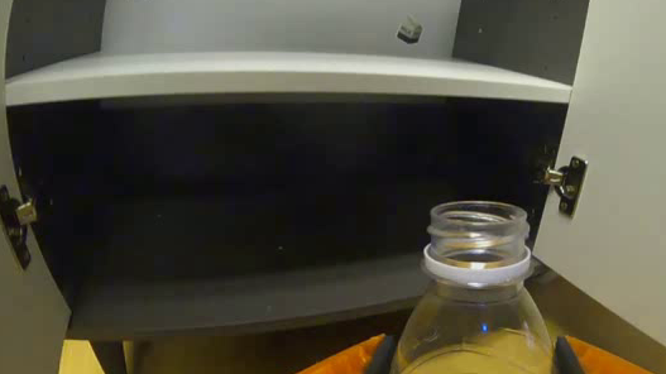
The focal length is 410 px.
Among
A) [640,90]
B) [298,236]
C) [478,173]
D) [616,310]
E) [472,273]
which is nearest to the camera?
[472,273]

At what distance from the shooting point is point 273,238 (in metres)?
0.393

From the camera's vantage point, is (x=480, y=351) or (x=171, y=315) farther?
(x=171, y=315)

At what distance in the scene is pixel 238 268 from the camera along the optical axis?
1.131 feet

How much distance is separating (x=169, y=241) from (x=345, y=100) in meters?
0.291

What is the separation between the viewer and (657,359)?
31.8 centimetres

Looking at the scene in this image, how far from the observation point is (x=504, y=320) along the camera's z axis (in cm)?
10.3

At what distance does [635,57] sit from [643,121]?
0.060m

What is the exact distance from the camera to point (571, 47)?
30.3 centimetres

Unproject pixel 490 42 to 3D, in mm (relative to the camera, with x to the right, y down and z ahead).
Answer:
(181, -201, 431)

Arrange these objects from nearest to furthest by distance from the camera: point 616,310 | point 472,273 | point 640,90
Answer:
point 472,273, point 640,90, point 616,310

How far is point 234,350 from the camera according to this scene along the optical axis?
40.3 cm

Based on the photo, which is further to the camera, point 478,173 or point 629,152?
point 478,173

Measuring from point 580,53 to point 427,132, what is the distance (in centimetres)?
28.3

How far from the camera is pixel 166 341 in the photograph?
40.8 cm

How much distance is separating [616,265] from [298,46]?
0.449 meters

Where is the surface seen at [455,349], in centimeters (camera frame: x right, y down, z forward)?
(3.3, 5.5, 10.6)

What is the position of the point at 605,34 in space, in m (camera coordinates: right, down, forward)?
(0.213, -0.146, 0.251)

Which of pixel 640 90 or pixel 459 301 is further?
pixel 640 90

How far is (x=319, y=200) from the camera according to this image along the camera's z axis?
475 millimetres

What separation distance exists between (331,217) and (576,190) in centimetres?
25.0

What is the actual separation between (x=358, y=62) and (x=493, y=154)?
207 millimetres

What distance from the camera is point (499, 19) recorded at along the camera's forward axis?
1.349 ft
